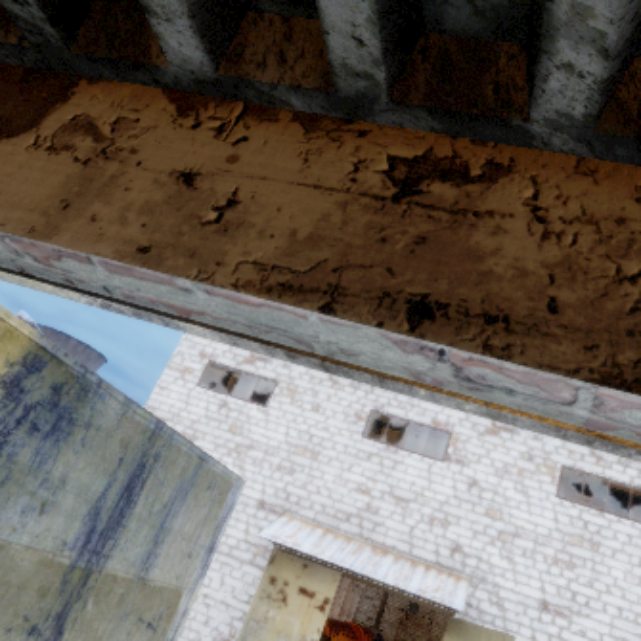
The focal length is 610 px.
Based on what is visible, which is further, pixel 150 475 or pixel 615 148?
pixel 150 475

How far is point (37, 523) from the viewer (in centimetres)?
281

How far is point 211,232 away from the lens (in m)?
1.60

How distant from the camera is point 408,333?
4.45ft

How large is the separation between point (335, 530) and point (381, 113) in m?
19.2

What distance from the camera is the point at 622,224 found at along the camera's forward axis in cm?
138

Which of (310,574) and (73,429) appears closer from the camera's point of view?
(73,429)

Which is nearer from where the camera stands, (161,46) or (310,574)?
(161,46)

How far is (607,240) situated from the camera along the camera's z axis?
1365 mm

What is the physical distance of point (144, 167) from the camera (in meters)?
1.76

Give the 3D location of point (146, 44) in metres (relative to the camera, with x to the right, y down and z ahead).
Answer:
(-0.51, -0.83, 1.83)

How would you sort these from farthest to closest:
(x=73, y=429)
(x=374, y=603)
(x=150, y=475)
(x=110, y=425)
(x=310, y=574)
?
(x=374, y=603) → (x=310, y=574) → (x=150, y=475) → (x=110, y=425) → (x=73, y=429)

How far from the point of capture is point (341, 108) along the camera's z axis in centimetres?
168

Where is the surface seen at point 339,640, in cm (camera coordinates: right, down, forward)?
(127, 1825, 3642)

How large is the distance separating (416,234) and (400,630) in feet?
241

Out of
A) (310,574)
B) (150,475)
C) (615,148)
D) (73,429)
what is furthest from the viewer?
(310,574)

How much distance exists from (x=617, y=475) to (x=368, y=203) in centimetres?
1990

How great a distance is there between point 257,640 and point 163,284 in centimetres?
1910

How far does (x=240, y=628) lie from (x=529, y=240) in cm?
1992

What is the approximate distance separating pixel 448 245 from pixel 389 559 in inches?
724

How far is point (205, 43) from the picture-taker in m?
1.67

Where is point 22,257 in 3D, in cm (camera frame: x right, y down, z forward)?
(-87, -19, 188)

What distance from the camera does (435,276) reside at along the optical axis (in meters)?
1.41
